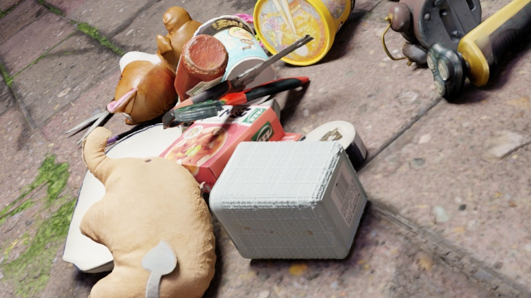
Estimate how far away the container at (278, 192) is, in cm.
59.1
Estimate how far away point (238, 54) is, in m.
0.832
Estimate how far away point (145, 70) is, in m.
0.912
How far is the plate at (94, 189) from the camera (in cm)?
80.9
